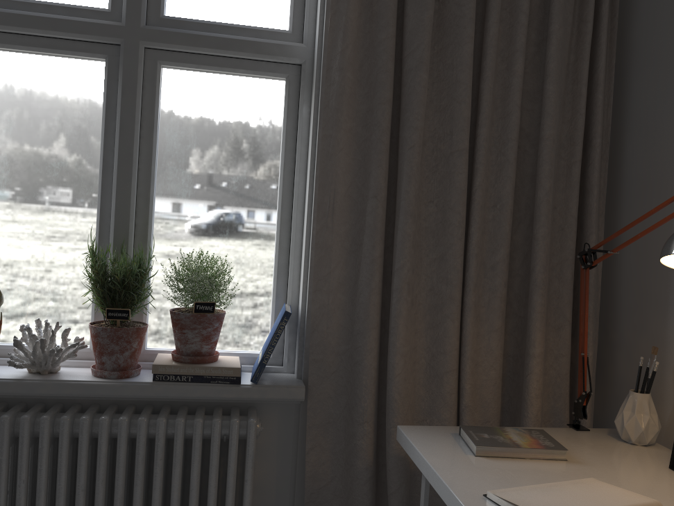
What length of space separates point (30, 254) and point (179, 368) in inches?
22.3

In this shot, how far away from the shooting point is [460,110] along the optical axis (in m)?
1.70

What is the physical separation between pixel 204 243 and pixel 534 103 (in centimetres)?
106

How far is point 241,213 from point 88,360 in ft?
2.02

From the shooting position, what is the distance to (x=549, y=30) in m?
1.73

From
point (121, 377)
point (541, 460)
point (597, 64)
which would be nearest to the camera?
point (541, 460)

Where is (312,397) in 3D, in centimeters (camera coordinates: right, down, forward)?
(-7, 41, 172)

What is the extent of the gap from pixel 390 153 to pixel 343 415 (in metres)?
0.75

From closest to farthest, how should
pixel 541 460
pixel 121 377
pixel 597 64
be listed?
pixel 541 460, pixel 121 377, pixel 597 64

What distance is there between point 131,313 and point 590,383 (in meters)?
1.24

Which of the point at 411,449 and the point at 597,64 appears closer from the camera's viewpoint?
the point at 411,449

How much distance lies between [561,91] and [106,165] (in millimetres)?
1329

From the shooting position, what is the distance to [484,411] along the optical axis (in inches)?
67.8

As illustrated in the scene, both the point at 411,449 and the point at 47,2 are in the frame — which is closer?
the point at 411,449

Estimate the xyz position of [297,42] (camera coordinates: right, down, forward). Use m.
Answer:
(-0.12, -0.63, 1.86)

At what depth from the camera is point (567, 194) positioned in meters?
1.77

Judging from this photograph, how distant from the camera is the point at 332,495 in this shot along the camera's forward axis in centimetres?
173

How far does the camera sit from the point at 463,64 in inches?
66.7

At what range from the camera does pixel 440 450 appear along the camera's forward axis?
137cm

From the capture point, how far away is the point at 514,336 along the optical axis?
5.93ft

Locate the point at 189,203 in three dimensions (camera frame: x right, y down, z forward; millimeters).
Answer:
(-442, -146, 1845)

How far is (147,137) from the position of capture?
5.90 ft
